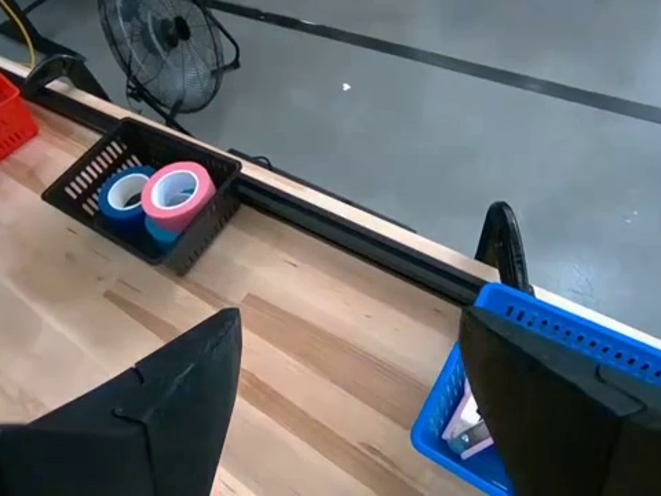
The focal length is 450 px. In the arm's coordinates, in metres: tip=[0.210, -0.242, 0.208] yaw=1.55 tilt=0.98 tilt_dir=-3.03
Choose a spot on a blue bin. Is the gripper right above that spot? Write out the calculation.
Blue bin: at (643, 361)
Spot straight below the gripper: (397, 468)
Error right in the picture ≈ 0.147 m
Error up in the picture ≈ 0.046 m
Picture right, in the arm's axes = (cos(yaw), sin(yaw)) = (cos(1.55), sin(1.55)) = (0.021, 1.000)
Picture up, in the arm's axes = (-sin(yaw), cos(yaw)) = (-1.000, 0.021)
Move = error right × picture right + error up × picture up = 0.147 × (0.021, 1.000) + 0.046 × (-1.000, 0.021) = (-0.043, 0.148) m
Goal = tip + move = (0.210, -0.242) + (-0.043, 0.148) = (0.167, -0.094) m
Length of the move = √((-0.043)² + 0.148²) = 0.154 m
Lined up (within 0.02 m)? 0.154 ≥ 0.02, so no
